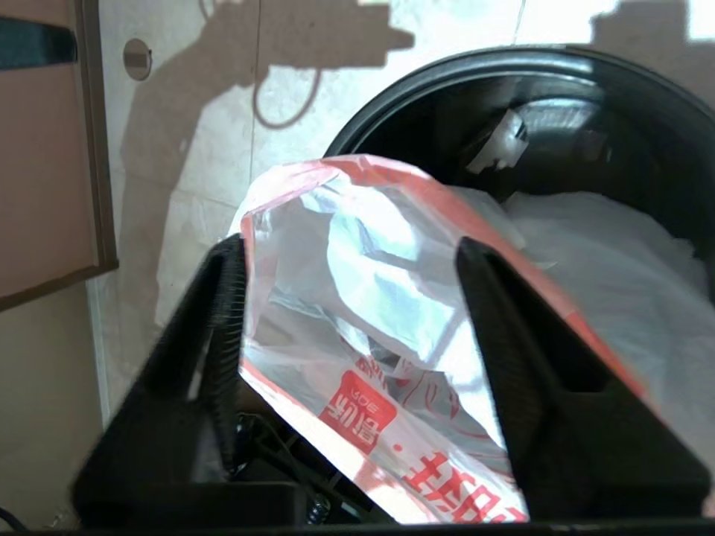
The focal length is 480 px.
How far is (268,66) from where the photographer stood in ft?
1.97

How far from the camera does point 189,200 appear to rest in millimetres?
747

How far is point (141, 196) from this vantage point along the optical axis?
2.624ft

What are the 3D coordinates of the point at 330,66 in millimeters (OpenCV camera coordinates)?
(-34, -236, 563)

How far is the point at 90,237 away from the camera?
82.7cm

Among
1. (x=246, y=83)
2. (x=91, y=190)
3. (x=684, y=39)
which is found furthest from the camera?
(x=91, y=190)

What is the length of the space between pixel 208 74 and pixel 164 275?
0.37 metres

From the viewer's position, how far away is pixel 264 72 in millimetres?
604

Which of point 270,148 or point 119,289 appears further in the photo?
point 119,289

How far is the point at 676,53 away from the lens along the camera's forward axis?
0.43 metres

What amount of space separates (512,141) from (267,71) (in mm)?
315

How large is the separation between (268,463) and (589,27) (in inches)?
22.01

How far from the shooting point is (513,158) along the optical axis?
1.635 ft

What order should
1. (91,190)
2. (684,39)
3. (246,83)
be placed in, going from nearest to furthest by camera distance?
1. (684,39)
2. (246,83)
3. (91,190)

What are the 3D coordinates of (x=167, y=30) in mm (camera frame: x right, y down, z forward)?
(-266, -333, 649)

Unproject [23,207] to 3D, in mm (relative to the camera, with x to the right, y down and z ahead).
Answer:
(-518, -94, 699)

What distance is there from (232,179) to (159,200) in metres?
0.17

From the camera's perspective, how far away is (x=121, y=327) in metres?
0.94

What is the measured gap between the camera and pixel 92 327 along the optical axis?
0.95 meters

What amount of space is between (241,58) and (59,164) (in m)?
0.36

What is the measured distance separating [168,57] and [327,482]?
609 millimetres

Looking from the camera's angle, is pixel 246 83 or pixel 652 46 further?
pixel 246 83
